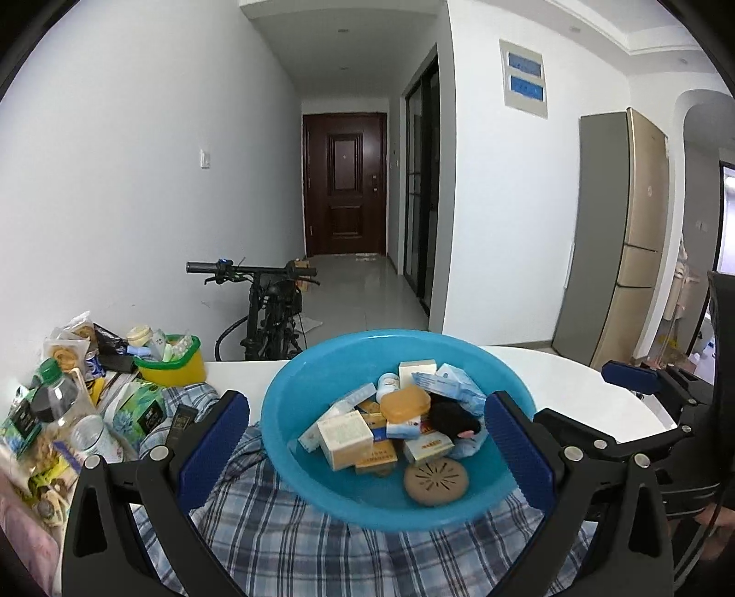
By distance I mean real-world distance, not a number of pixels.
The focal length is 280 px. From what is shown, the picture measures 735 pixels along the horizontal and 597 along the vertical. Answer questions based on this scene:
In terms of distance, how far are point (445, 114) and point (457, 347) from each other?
158.3 centimetres

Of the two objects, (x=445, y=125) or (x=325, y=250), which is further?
(x=325, y=250)

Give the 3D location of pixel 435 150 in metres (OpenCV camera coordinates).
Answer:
(0.543, -1.186, 2.004)

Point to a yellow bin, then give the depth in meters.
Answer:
(174, 368), 0.398 meters

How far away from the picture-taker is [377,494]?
29.0 cm

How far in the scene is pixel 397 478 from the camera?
311 millimetres

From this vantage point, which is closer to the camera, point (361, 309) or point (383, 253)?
point (361, 309)

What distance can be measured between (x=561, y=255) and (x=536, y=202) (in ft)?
1.418

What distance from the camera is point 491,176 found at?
1.410 metres

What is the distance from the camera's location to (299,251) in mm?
3770

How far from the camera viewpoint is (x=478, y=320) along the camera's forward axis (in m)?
1.784

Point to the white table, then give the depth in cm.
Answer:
(575, 382), 47.2 cm

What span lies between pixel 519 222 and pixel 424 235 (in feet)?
3.693

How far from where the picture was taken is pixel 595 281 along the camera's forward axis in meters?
1.375

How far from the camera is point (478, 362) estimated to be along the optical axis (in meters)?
0.418

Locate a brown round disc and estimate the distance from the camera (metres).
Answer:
(436,482), 0.285 metres

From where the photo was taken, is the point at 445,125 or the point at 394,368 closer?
the point at 394,368

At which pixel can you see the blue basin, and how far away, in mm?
(322, 382), 421 mm

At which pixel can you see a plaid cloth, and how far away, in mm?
(294, 543), 218 mm

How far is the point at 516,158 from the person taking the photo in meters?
1.361

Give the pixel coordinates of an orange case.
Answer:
[405,405]

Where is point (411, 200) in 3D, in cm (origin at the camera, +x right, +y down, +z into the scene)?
(46.8, -105.2, 289.1)

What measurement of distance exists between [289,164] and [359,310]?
188.5 cm
